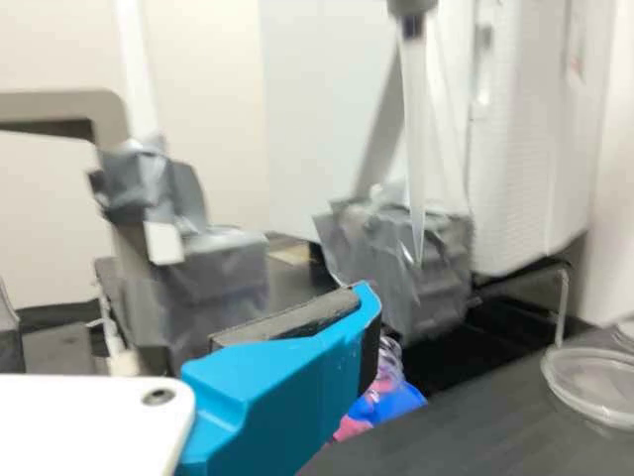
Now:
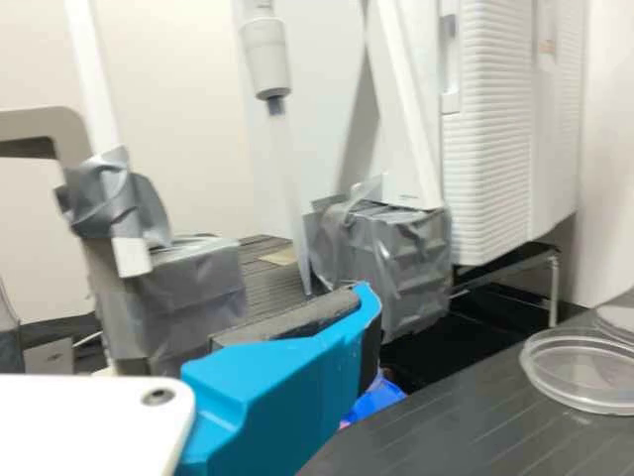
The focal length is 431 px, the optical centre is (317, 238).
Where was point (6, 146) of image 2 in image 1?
[46, 125]
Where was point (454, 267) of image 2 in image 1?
[472, 274]
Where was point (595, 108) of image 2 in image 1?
[615, 126]
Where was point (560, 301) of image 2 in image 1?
[567, 317]
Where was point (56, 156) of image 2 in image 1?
[94, 137]
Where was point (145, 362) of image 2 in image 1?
[167, 351]
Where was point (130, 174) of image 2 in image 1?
[167, 160]
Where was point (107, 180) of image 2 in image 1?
[143, 165]
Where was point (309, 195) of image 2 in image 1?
[327, 196]
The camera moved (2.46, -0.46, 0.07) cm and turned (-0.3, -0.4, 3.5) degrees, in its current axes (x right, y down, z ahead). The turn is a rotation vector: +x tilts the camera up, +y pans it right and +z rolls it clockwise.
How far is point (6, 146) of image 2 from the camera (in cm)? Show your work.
Match in image 1: (46, 125)
Lens distortion: small
With the camera's turn undone = (46, 125) rotated by (0.3, 0.4, -3.5) degrees = (43, 140)
Parallax in x = 43 - 6 = 37 px
Pixels from centre = 43 - 317 = -274 px
Depth = (focal length * move right - pixels from centre * move ahead) / parallax = (431 * 2.46 - (-274) * 0.07) / 37 = (1060.26 - (-19.18)) / 37 = 1079.44 / 37 = 29.2 cm
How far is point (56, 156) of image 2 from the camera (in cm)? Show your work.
Match in image 1: (94, 137)
Lens distortion: small
With the camera's turn undone = (94, 137) rotated by (0.3, 0.4, -3.5) degrees = (92, 149)
Parallax in x = 92 - 56 = 36 px
Pixels from centre = 92 - 317 = -225 px
Depth = (focal length * move right - pixels from centre * move ahead) / parallax = (431 * 2.46 - (-225) * 0.07) / 36 = (1060.26 - (-15.75)) / 36 = 1076.01 / 36 = 29.9 cm
